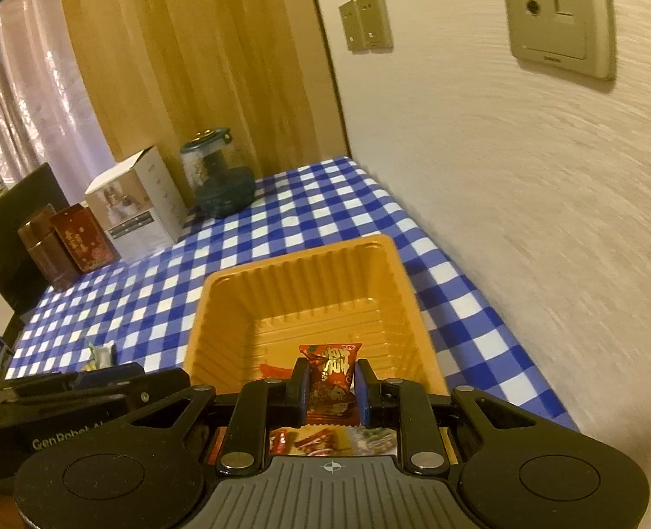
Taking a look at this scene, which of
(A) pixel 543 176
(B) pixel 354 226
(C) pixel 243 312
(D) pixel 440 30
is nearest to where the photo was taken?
(A) pixel 543 176

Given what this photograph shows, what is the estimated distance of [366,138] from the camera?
1.898 ft

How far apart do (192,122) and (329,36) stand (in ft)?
1.087

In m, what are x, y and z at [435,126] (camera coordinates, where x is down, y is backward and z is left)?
(-0.154, -0.321, -0.120)

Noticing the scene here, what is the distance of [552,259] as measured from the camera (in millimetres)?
207

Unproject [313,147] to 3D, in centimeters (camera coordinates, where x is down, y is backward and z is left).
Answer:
(-26.3, -70.1, 2.7)

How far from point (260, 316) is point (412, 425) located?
32.6cm

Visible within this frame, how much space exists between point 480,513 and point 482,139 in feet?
0.934

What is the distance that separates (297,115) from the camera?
0.648 metres

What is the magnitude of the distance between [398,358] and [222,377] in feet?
0.554

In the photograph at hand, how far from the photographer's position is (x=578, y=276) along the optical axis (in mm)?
180

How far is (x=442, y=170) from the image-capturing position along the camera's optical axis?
1.133 feet

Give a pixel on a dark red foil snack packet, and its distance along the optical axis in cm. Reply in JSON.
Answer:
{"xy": [330, 366], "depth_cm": 13.3}

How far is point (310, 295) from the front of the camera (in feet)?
1.204

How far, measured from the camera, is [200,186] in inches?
22.23

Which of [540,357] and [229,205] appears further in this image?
[229,205]

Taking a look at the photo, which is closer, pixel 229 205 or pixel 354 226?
pixel 354 226

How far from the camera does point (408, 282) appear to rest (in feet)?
0.931
